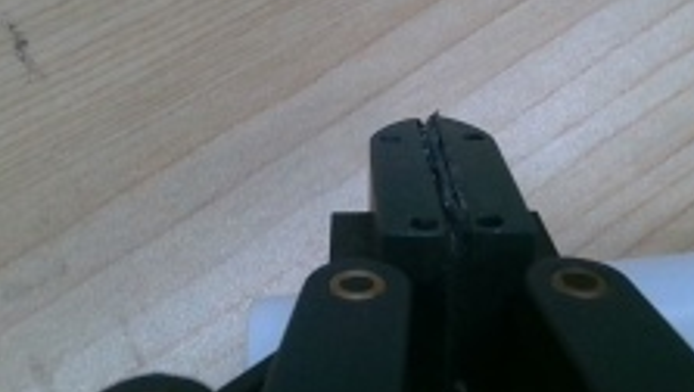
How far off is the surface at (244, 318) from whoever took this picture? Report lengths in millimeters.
125 millimeters.
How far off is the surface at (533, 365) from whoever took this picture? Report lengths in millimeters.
73 millimeters.
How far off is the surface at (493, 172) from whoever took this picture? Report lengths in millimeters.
89 millimeters.
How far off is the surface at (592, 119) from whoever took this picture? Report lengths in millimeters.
134 millimeters.
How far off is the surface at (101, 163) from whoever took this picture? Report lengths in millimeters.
134 millimeters.
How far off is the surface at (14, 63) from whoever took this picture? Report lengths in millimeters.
140 millimeters.
